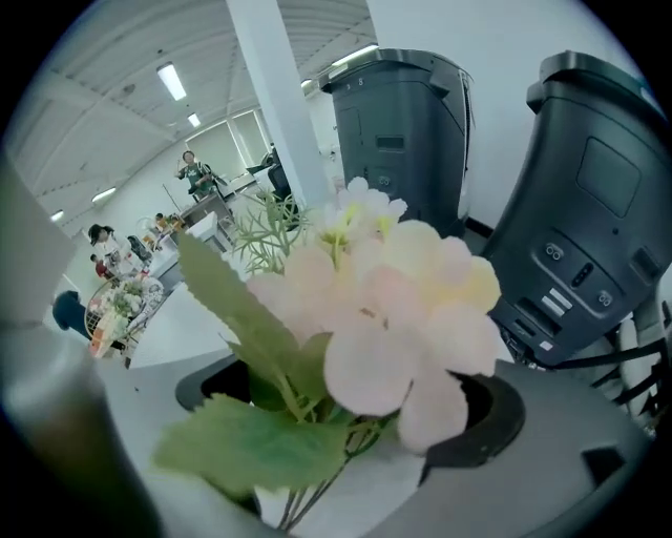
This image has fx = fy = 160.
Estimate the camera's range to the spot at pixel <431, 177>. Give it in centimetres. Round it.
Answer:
53
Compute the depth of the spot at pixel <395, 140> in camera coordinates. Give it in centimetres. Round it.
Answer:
47
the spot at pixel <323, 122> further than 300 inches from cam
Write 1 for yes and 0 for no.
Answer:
0
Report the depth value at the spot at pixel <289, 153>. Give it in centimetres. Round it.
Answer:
83
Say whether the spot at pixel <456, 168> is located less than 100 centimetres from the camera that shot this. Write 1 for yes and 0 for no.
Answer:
1
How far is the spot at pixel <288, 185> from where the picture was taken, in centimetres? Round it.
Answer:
129
